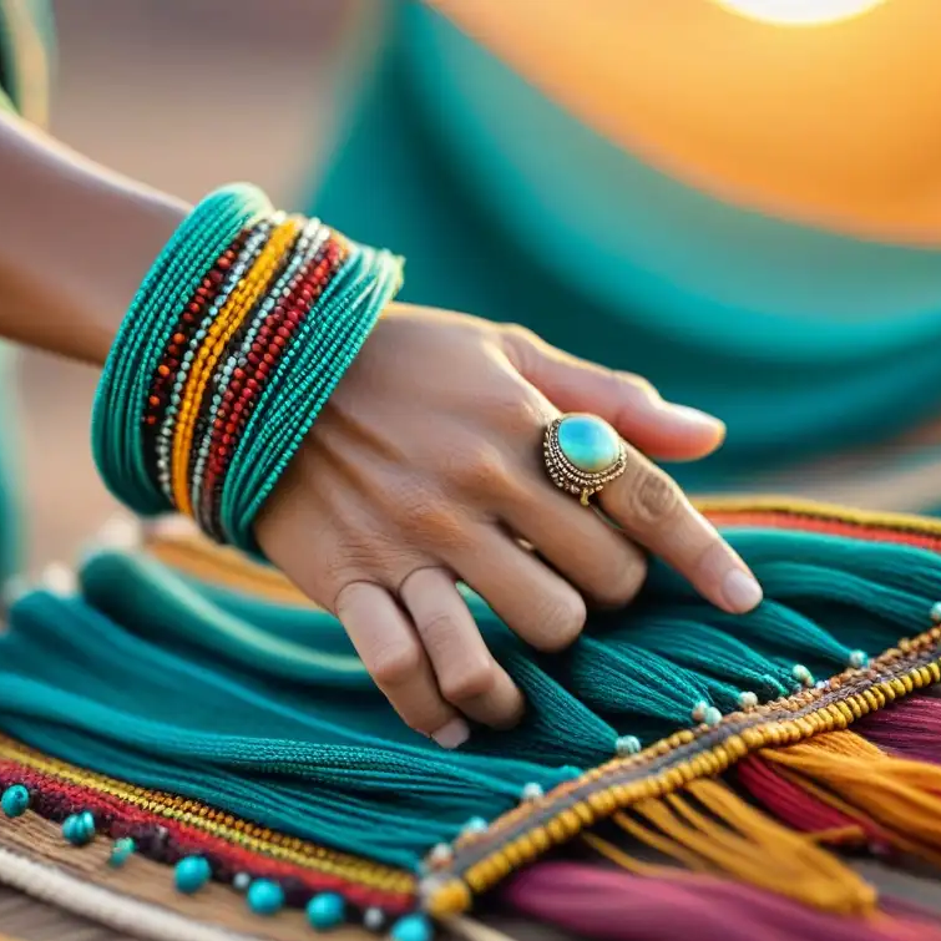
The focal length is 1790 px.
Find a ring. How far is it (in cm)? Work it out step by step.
Pixel: (582, 455)
Edge pixels: (555, 419), (607, 485)
Apparent size = sqrt((607 - 555)**2 + (485 - 419)**2) = 84 px
Actual size ~ 2.3 cm
Depth = focal length * actual size / apparent size = 1790 * 2.3 / 84 = 49.0 cm
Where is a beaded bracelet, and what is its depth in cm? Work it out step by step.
Pixel: (231, 359)
Edge pixels: (141, 512), (312, 221)
Apparent size = sqrt((312 - 141)**2 + (512 - 221)**2) = 338 px
Actual size ~ 9.3 cm
Depth = focal length * actual size / apparent size = 1790 * 9.3 / 338 = 49.3 cm
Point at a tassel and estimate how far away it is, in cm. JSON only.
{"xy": [936, 810], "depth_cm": 42.7}
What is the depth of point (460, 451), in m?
0.481
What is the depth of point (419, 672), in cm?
47.3
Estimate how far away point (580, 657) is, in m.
0.486
